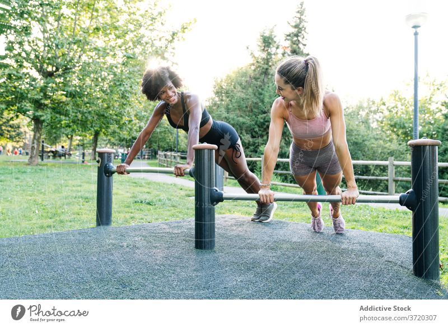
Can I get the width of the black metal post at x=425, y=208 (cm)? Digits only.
13
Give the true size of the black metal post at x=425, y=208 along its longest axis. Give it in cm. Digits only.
76
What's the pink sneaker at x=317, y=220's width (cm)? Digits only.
9
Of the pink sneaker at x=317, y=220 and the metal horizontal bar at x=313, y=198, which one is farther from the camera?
pink sneaker
